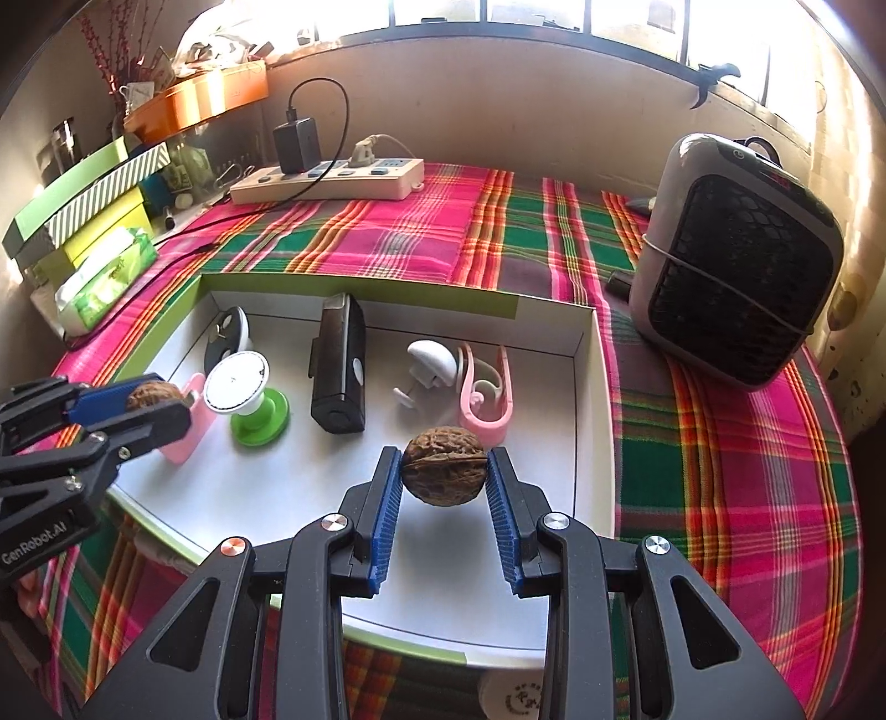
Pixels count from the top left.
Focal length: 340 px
Please tell me whether the smooth walnut near (444, 463) or the pink clip near (490, 428) is farther from the camera. Answer in JSON.
=> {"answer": "pink clip"}
Tell me the width of the smooth walnut near (444, 463) in the real world. [centimeters] Answer in JSON.
=> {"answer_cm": 2.8}
I want to know how far the smooth walnut near (444, 463) is from the pink clip near (490, 428). [centimeters] Answer in JSON.
=> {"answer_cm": 2.9}
